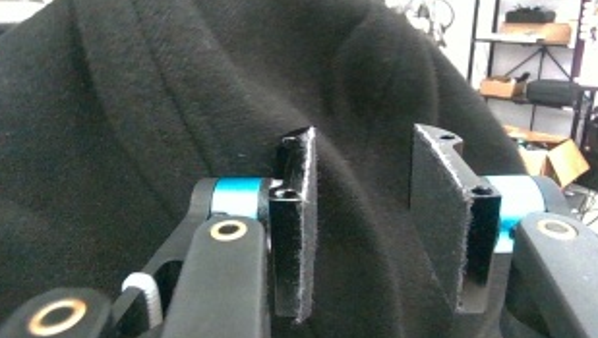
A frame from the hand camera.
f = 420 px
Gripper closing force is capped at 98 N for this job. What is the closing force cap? The closing force is capped at 98 N.
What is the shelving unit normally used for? It is normally used for storing things off the floor.
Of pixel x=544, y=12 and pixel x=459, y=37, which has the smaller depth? pixel x=544, y=12
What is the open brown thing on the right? It is an open cardboard box.
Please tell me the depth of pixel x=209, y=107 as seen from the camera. ~137 mm
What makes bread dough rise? Gas from yeast.
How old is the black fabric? Can't tell from the photo.
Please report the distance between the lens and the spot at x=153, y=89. ~141 mm
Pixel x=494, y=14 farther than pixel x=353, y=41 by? ~2538 mm
